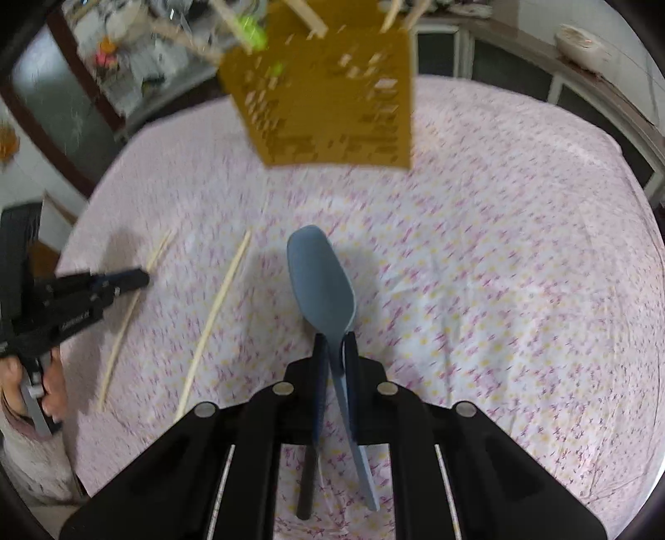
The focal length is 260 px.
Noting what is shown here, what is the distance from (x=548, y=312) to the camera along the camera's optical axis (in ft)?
0.48

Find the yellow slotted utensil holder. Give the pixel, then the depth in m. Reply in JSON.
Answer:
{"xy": [328, 104], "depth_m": 0.168}

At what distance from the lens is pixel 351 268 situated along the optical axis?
0.642 feet

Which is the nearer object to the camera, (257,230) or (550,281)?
(550,281)

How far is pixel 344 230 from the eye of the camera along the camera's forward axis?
0.693 feet

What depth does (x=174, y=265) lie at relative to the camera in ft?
0.76

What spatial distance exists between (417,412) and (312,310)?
0.07 meters

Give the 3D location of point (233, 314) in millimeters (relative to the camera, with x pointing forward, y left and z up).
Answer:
(198, 82, -34)

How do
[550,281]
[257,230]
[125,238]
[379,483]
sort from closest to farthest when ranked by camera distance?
[379,483] < [550,281] < [257,230] < [125,238]

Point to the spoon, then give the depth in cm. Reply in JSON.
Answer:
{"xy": [322, 283], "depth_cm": 12.3}

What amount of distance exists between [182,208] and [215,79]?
0.81m

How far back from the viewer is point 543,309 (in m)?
0.15

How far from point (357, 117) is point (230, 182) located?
0.17 meters

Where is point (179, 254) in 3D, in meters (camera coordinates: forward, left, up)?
(0.238, 0.164, 0.020)

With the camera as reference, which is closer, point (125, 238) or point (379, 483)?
point (379, 483)

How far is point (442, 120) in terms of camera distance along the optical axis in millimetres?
252

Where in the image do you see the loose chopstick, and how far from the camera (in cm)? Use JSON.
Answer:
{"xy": [213, 316], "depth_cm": 20.0}

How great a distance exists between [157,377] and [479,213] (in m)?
0.33

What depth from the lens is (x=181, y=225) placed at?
25.5cm

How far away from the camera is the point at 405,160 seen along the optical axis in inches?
8.49
